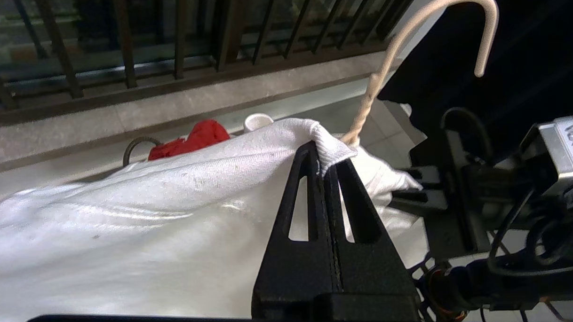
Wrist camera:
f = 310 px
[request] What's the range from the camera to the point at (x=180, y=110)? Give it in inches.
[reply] 36.5 inches
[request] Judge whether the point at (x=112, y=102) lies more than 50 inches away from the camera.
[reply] No
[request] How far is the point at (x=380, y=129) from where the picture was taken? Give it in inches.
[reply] 62.4 inches
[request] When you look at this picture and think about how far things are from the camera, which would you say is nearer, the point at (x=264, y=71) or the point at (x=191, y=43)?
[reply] The point at (x=191, y=43)
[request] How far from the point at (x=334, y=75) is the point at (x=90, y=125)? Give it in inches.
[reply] 34.0 inches
